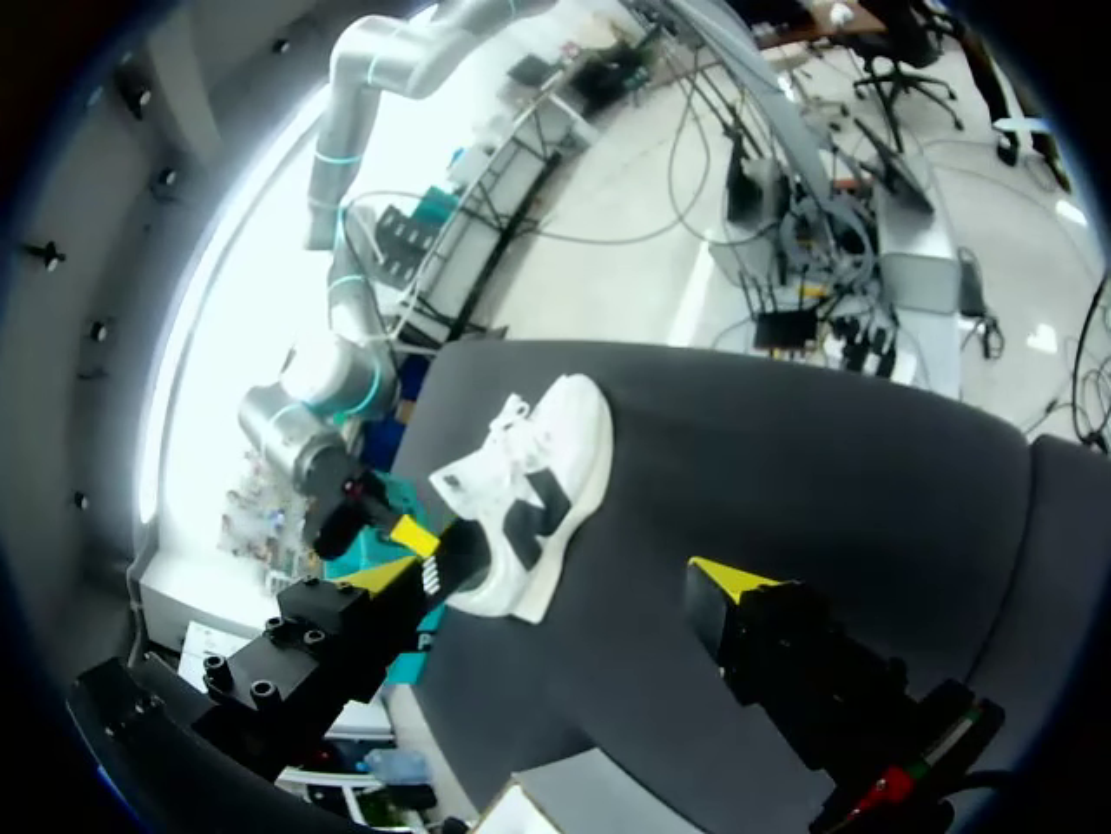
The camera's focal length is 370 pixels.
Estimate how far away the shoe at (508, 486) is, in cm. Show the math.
Actual span: about 14.0 cm
Endpoints: (457, 461), (580, 522)
Apparent span = sqrt((580 - 457)^2 + (522 - 461)^2) = 137 px
Distance = focal length * actual span / apparent span = 370 * 14.0 / 137 = 37.8 cm
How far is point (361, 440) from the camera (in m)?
2.602
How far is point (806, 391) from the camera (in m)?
0.247
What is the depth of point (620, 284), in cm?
182.1
